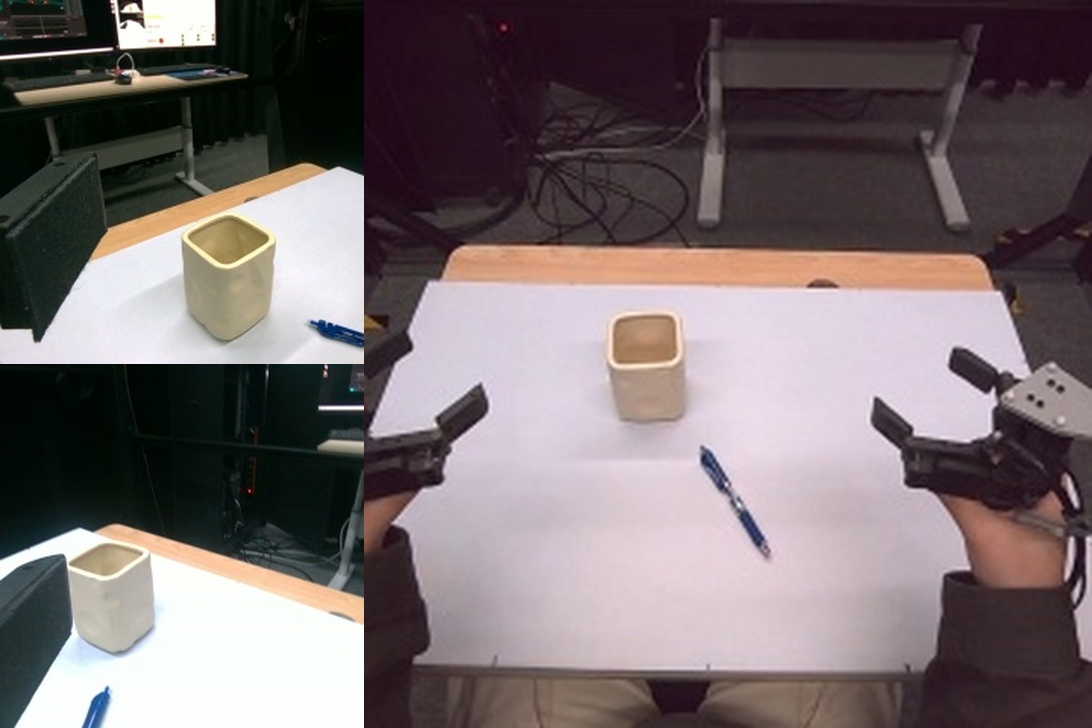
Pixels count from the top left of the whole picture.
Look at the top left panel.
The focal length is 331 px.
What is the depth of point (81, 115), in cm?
197.4
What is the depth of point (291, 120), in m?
1.653
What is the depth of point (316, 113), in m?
1.633
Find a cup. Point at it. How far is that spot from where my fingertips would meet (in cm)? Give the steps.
Where the fingertips would meet: at (239, 167), depth ≈ 10.8 cm
Cup: at (229, 275), depth ≈ 30.8 cm
Ahead = object depth − fingertip depth = 30.8 − 10.8 = 20.0 cm
Right of the fingertips ≈ 0.0 cm
Down from the fingertips ≈ 9.1 cm
Total distance = √(ahead² + right² + down²) = √(20.0² + 0.0² + 9.1²) = 22.0 cm
